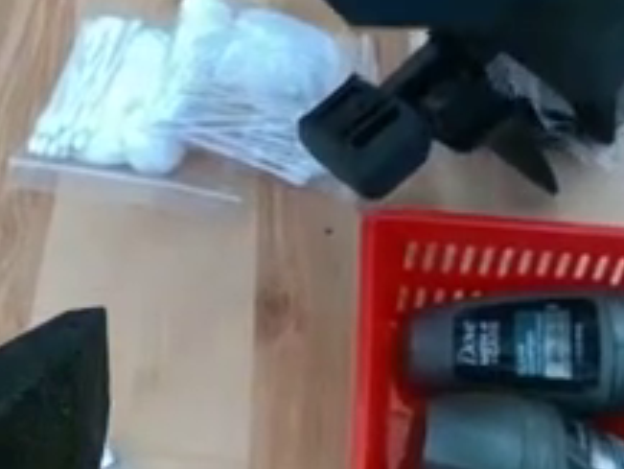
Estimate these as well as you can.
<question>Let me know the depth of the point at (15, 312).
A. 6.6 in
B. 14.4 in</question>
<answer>B. 14.4 in</answer>
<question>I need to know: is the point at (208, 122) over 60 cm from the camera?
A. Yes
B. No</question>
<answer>B. No</answer>
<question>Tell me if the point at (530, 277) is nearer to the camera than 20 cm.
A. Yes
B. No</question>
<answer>B. No</answer>
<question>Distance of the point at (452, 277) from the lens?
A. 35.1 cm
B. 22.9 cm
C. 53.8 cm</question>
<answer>A. 35.1 cm</answer>
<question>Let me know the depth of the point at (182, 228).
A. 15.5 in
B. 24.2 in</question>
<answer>A. 15.5 in</answer>
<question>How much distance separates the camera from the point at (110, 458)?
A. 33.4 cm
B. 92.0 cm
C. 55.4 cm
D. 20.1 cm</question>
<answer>A. 33.4 cm</answer>
